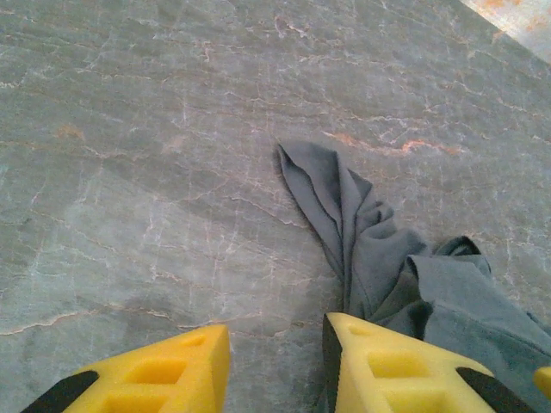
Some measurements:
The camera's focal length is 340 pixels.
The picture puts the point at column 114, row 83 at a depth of 0.273 m.
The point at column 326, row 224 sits 0.292 m from the camera.
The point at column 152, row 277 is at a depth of 0.243 m.
